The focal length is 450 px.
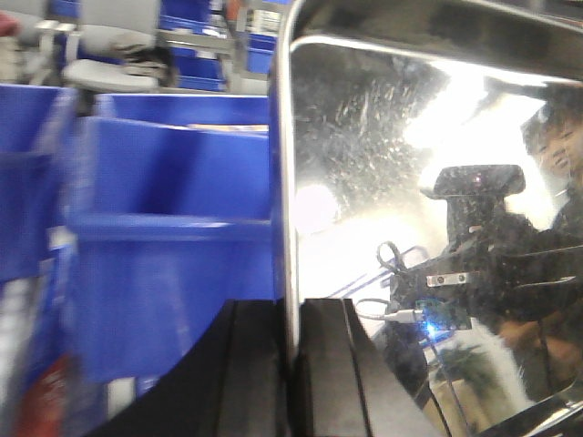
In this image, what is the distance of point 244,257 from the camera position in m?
0.398

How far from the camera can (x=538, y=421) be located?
21.0cm

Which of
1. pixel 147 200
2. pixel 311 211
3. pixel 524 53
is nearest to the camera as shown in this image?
pixel 311 211

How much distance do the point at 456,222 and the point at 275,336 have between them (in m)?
0.138

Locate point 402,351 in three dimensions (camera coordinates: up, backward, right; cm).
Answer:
(-6.5, -18.9, 5.1)

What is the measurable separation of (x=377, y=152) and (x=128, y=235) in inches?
9.20

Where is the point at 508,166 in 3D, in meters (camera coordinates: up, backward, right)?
(0.016, -0.226, 0.114)

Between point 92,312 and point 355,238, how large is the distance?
27.9 cm

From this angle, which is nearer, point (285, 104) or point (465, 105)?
point (285, 104)

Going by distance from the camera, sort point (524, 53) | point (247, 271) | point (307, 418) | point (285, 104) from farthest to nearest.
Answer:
1. point (247, 271)
2. point (524, 53)
3. point (285, 104)
4. point (307, 418)

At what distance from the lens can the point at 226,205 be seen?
72.1 centimetres

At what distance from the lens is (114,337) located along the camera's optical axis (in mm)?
389

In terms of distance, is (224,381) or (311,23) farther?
(311,23)

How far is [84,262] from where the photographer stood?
0.360 meters

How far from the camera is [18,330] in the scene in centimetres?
53.6

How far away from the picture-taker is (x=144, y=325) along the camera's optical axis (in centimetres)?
39.5

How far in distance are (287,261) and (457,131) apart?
13.6cm

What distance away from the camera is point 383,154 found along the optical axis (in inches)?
7.70

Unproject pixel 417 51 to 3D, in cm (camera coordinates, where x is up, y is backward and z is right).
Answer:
(6.8, -20.8, 6.3)

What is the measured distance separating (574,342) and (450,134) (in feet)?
0.403

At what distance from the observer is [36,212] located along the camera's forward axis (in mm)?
578

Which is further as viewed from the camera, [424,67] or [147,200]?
[147,200]

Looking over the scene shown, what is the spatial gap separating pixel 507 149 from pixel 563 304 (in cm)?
8.2
